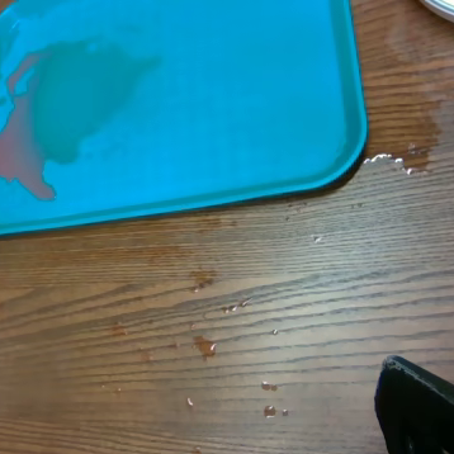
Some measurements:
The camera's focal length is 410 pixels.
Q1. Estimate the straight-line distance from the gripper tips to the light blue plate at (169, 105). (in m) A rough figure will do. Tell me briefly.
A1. 0.33 metres away.

